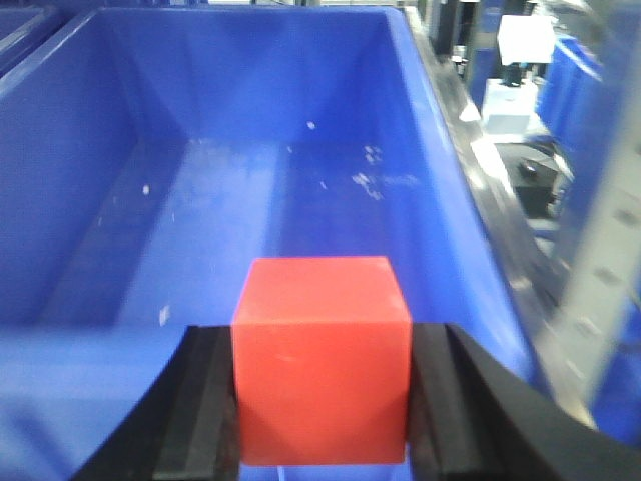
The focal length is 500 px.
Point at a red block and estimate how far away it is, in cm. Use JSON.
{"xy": [321, 352], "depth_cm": 9.5}
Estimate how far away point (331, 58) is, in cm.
60.8
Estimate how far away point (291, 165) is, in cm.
62.0
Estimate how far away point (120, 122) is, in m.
0.613
